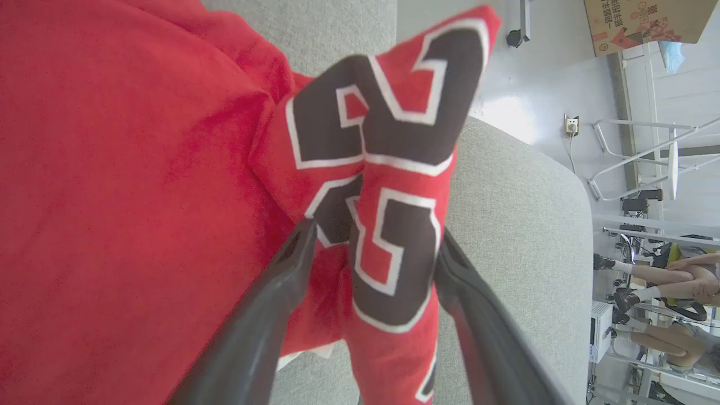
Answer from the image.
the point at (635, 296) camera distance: 2.007 meters
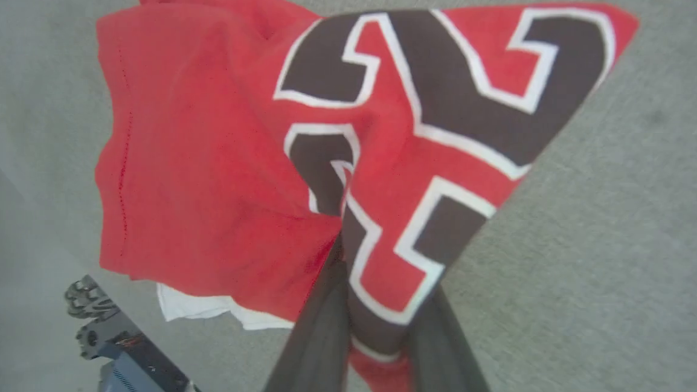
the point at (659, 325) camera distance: 0.105 meters
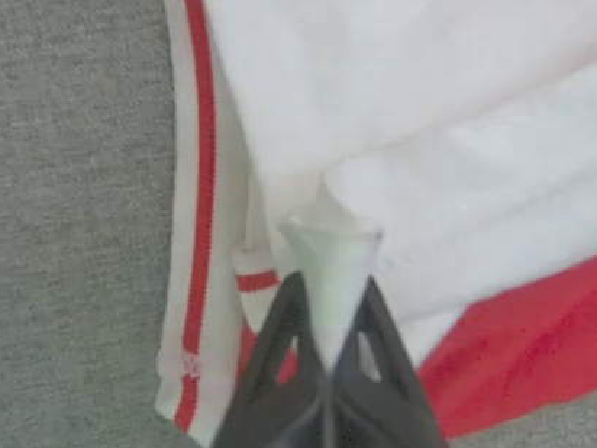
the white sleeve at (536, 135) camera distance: 0.120 meters
